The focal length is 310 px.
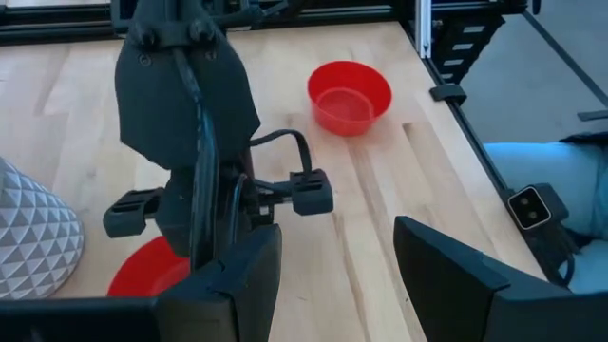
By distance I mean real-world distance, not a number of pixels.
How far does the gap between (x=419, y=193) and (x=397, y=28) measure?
1.169 ft

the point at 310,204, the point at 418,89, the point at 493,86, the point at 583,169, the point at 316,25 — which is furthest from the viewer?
the point at 493,86

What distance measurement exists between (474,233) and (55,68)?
0.645 meters

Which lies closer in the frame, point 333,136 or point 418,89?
point 333,136

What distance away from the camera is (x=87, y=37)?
502 mm

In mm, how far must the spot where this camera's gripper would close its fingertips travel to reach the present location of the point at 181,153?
83

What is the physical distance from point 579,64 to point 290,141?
242.8 cm

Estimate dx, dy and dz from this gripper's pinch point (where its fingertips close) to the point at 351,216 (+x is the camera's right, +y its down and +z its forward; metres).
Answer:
(0.046, 0.033, 0.270)

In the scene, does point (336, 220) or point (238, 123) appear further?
point (336, 220)

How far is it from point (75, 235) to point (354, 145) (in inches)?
13.66

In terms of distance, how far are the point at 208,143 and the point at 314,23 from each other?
1.670 ft

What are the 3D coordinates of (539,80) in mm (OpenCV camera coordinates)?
(1413, -570, 1848)

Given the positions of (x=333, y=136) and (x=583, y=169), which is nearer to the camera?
(x=333, y=136)

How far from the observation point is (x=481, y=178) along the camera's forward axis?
0.423 metres

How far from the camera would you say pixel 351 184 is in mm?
402

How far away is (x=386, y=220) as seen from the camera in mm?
379

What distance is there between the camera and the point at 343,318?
0.319 metres

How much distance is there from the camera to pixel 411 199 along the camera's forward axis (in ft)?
1.302

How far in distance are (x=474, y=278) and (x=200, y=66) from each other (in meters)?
0.130

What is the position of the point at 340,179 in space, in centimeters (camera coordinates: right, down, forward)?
(4.5, 0.7, 40.5)

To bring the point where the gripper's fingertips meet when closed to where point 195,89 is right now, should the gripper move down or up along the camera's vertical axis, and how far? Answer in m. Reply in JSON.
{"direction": "up", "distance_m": 0.056}

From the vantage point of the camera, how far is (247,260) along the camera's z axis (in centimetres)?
7.3

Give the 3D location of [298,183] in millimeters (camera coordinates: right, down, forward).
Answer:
(-6, 8, 253)

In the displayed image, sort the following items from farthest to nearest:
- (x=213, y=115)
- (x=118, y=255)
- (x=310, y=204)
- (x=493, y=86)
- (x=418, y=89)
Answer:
(x=493, y=86)
(x=418, y=89)
(x=118, y=255)
(x=310, y=204)
(x=213, y=115)

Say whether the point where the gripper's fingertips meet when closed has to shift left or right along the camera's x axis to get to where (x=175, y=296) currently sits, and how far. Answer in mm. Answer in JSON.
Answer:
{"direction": "left", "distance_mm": 34}

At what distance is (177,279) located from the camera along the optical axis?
0.326 meters

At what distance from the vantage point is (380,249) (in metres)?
0.360
